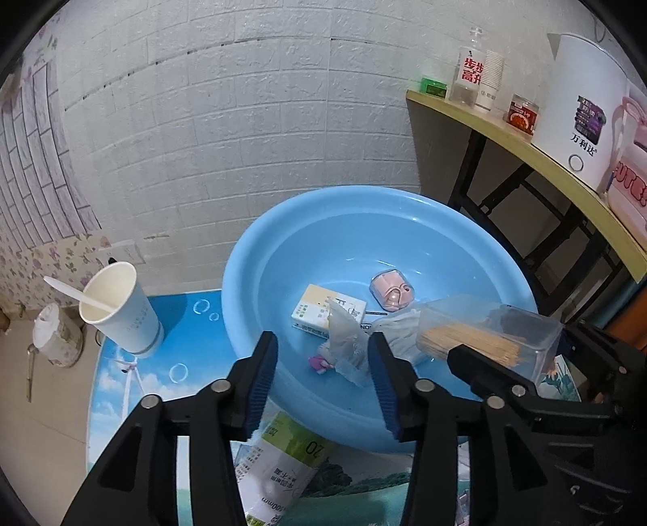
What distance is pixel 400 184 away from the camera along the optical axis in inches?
25.74

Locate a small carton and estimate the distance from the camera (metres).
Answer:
(320, 310), 0.230 metres

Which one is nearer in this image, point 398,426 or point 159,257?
point 398,426

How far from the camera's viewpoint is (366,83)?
0.429 metres

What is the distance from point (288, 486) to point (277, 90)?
23.90 inches

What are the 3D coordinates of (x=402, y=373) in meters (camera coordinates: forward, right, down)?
(0.084, 0.029, 0.037)

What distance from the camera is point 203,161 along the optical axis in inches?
19.60

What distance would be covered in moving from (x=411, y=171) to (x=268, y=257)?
577 mm

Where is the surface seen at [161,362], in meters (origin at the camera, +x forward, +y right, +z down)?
(0.203, -0.165, 0.090)

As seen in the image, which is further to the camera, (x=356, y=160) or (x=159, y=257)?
(x=159, y=257)

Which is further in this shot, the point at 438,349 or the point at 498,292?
the point at 498,292

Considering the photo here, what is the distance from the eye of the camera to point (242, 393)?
7.4 centimetres

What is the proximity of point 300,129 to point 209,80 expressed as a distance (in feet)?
0.790

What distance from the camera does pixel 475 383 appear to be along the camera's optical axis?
0.095 metres

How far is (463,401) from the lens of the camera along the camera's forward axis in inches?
2.70

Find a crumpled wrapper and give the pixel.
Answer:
(348,348)

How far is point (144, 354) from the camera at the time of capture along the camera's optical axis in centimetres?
20.0

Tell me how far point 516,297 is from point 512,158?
0.487 m

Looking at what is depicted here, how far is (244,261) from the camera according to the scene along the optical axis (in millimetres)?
177
